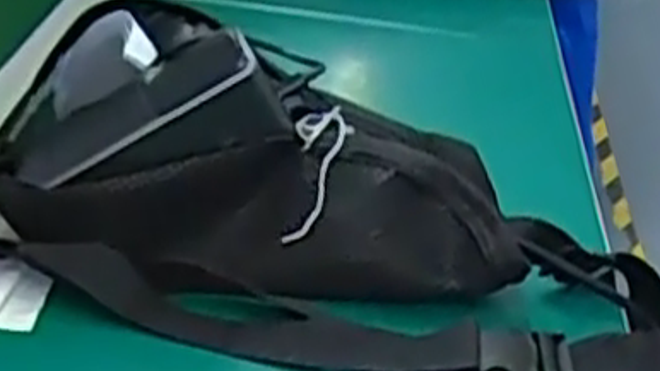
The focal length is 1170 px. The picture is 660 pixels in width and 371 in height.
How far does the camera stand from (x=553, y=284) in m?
0.609

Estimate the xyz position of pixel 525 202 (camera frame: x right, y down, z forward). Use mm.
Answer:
(211, 18, 1261)

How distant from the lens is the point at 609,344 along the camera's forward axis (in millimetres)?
549

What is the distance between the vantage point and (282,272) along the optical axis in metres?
0.565

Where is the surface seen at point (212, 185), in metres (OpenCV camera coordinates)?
(-0.056, 0.000, 0.560)

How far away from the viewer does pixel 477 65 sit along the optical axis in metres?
1.080

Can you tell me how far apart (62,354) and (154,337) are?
42mm

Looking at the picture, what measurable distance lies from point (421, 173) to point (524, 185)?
693 mm

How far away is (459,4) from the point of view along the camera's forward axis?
1.051 metres

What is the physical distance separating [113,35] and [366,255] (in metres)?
0.186

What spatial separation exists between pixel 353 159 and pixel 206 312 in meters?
0.102

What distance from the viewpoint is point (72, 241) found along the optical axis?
550 millimetres

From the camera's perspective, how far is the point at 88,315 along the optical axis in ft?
1.774

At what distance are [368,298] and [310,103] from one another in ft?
0.336

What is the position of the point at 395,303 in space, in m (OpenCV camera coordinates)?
(0.032, 0.057, 0.572)

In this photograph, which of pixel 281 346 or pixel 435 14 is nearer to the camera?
pixel 281 346

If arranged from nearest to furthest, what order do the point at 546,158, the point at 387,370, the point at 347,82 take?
the point at 387,370 < the point at 347,82 < the point at 546,158

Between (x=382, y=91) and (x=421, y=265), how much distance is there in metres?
0.479

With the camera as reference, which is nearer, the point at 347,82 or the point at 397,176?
the point at 397,176

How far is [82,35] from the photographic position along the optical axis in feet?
2.054

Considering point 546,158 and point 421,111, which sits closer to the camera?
point 421,111

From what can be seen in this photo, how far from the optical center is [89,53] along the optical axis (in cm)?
63.4

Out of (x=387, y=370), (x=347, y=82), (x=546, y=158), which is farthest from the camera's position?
(x=546, y=158)
